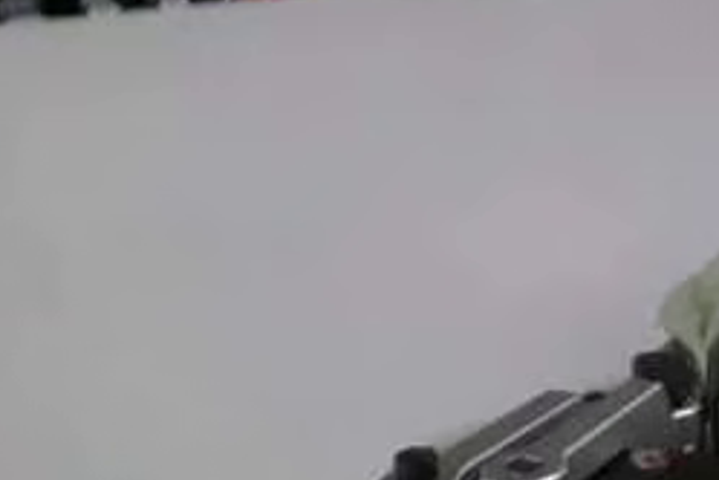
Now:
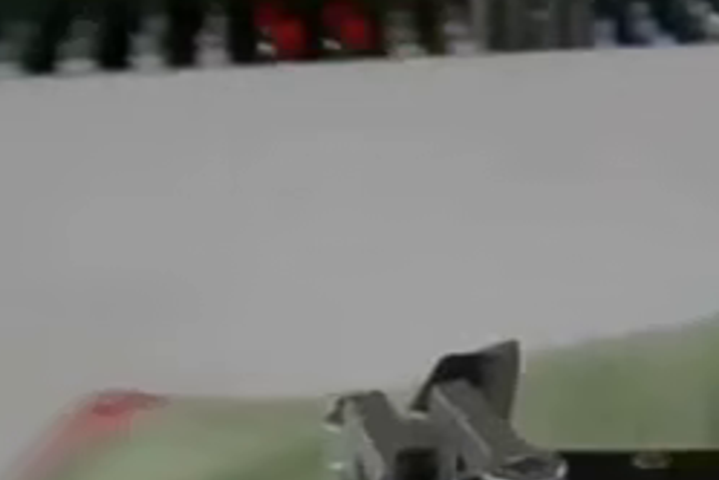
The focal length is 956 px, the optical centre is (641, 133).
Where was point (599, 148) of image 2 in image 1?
[684, 56]
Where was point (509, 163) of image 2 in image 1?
[601, 76]
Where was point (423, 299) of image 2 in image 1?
[571, 218]
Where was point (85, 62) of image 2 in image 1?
[30, 15]
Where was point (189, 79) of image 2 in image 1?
[229, 14]
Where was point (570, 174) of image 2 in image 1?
[667, 83]
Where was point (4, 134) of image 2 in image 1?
[49, 84]
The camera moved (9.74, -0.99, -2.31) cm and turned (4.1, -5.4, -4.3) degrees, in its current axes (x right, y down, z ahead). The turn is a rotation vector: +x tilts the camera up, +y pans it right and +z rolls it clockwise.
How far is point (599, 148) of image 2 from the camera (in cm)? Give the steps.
Same point in image 1: (684, 56)
Lens distortion: small
Corrected for the turn = (684, 56) rotated by (-4.1, 5.4, 4.3) degrees = (778, 131)
Disparity in x = 778 − 599 = 179 px
Pixels from centre = 778 − 641 = 137 px
Depth = (focal length × move right − pixels from centre × move ahead) / disparity = (956 × 9.74 − 137 × (-2.31)) / 179 = (9311.44 − (-316.47)) / 179 = 9627.91 / 179 = 53.8 cm
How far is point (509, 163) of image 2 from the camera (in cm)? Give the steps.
Same point in image 1: (601, 76)
Lens distortion: small
Corrected for the turn = (601, 76) rotated by (-4.1, 5.4, 4.3) degrees = (693, 145)
Disparity in x = 693 − 509 = 184 px
Pixels from centre = 693 − 641 = 52 px
Depth = (focal length × move right − pixels from centre × move ahead) / disparity = (956 × 9.74 − 52 × (-2.31)) / 184 = (9311.44 − (-120.12)) / 184 = 9431.56 / 184 = 51.3 cm
